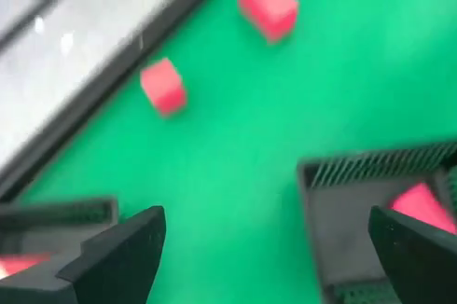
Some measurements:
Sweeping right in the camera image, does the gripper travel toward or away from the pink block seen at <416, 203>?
toward
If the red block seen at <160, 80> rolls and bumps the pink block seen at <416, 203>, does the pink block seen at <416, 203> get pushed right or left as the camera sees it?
right
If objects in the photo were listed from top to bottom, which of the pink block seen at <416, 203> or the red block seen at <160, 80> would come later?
the pink block
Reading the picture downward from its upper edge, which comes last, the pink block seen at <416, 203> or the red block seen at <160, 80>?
the pink block
